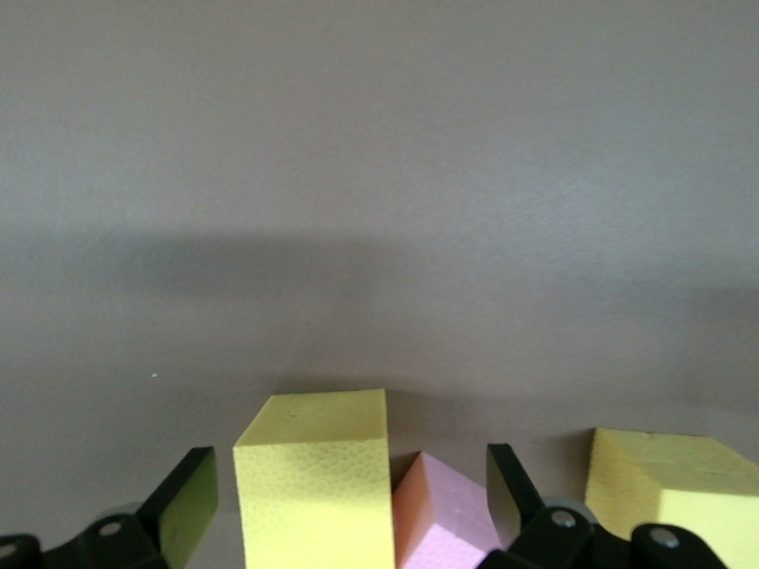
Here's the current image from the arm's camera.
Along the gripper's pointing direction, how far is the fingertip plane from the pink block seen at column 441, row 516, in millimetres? Approx. 24 mm.
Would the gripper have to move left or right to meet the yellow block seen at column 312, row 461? Confirmed: left.
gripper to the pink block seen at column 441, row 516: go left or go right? Right for the pink block seen at column 441, row 516.
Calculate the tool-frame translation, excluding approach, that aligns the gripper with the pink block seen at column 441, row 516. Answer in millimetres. Move the gripper 36 mm right and 41 mm down.
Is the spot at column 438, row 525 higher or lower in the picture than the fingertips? The spot at column 438, row 525 is lower in the picture.
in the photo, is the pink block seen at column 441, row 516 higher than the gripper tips No.
